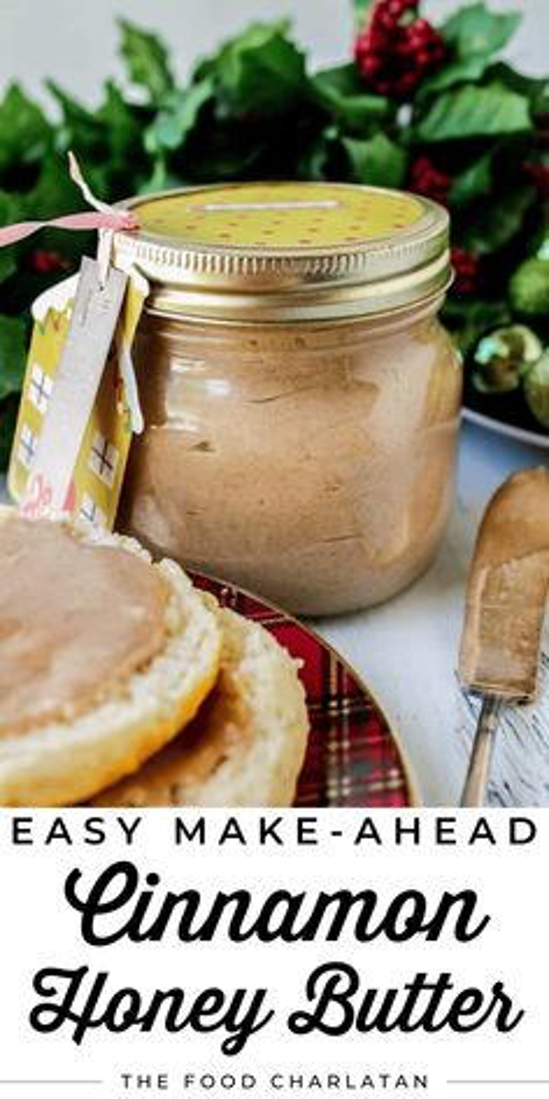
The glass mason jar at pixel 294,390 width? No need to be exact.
Close to 0.07 m.
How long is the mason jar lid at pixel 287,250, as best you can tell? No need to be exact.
My estimate is 0.07 m.
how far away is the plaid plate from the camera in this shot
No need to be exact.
The camera is 0.38 m from the plaid plate.
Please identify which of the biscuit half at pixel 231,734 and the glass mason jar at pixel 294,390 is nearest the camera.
The biscuit half.
